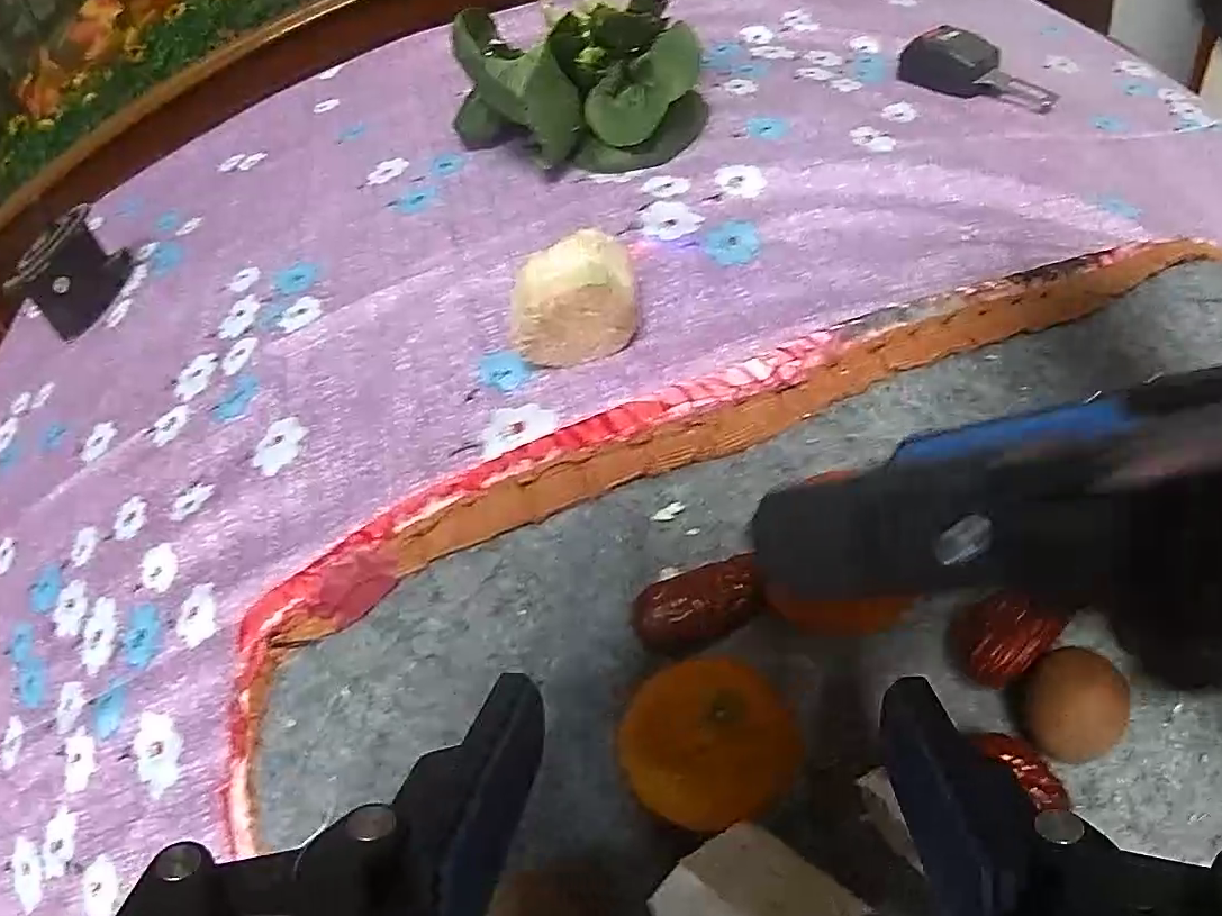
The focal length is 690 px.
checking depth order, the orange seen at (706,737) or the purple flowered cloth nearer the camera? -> The orange
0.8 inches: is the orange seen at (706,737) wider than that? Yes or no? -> Yes
